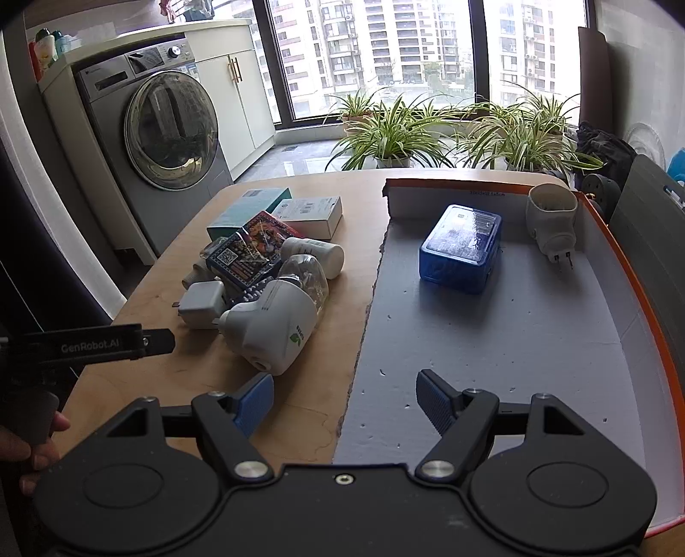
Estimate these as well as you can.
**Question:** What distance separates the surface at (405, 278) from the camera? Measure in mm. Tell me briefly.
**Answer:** That's 277 mm.

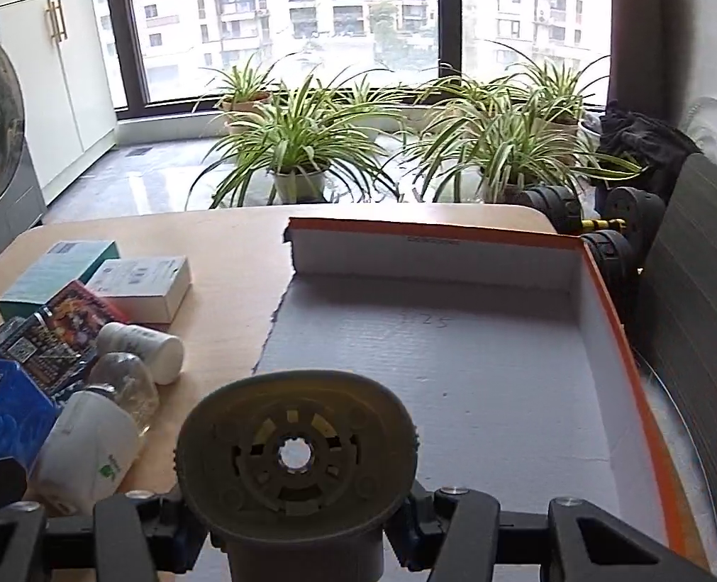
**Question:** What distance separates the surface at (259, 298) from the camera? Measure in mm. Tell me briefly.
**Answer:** That's 396 mm.

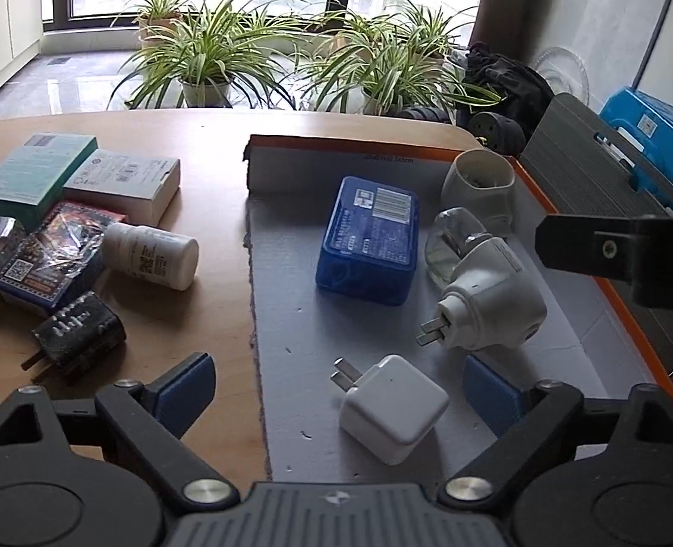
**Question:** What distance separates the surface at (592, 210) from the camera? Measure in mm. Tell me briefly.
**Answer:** That's 720 mm.

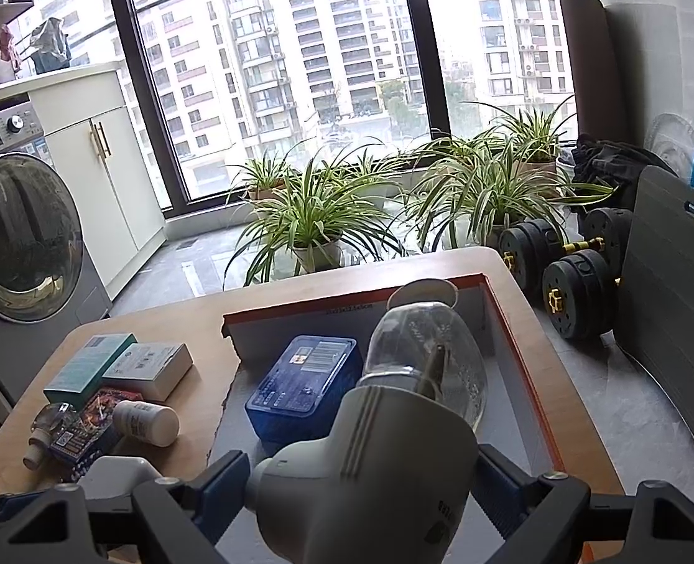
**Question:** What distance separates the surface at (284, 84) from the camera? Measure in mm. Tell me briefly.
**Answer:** That's 1789 mm.

